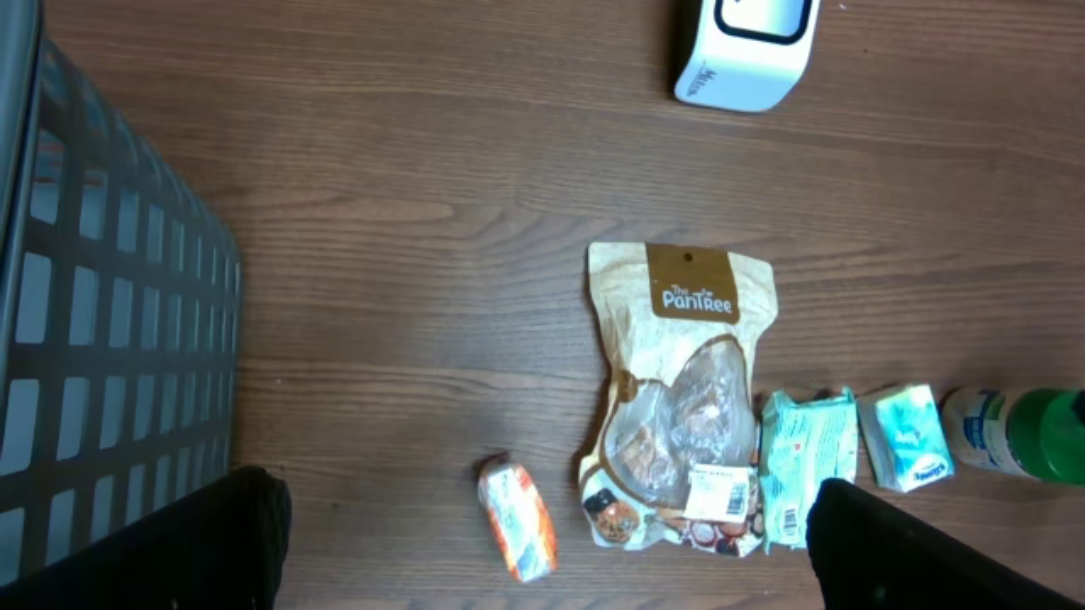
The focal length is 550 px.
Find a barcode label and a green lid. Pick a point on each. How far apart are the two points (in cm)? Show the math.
Barcode label: at (717, 502), depth ≈ 39.1 cm
Green lid: at (1045, 432), depth ≈ 37.6 cm
Gap in the image plane ≈ 22.8 cm
Depth gap = 39.1 - 37.6 = 1.5 cm
Distance = √(gap in the image plane² + depth gap²) = √(22.8² + 1.5²) = 22.8 cm
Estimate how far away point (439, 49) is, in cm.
43.0
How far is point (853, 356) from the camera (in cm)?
45.3
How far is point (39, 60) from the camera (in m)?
0.142
